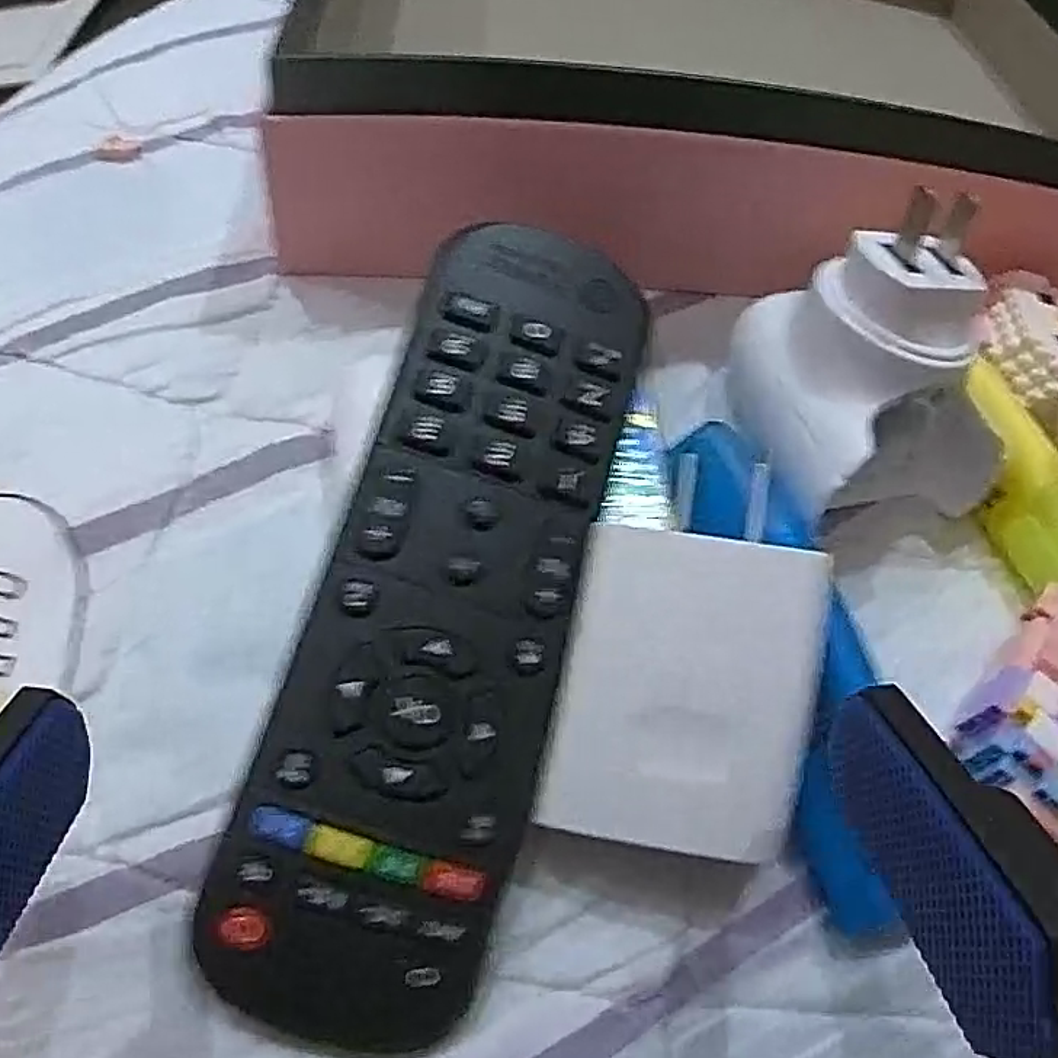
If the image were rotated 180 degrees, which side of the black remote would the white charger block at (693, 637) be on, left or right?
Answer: left
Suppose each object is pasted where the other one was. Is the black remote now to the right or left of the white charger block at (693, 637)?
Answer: right
